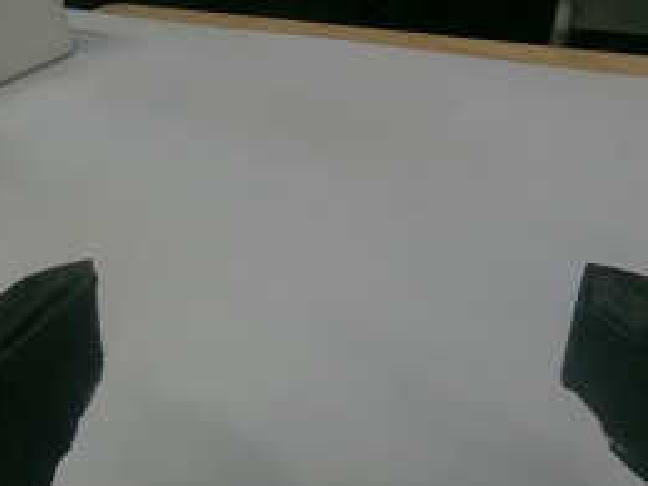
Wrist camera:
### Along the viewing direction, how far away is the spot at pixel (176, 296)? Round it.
around 0.22 m

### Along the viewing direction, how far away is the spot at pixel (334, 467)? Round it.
around 0.16 m

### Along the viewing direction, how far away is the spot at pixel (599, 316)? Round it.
around 0.08 m

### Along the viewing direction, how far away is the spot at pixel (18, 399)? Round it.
around 0.06 m

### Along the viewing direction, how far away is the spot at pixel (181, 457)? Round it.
around 0.17 m

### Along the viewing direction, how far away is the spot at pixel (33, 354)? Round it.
around 0.06 m

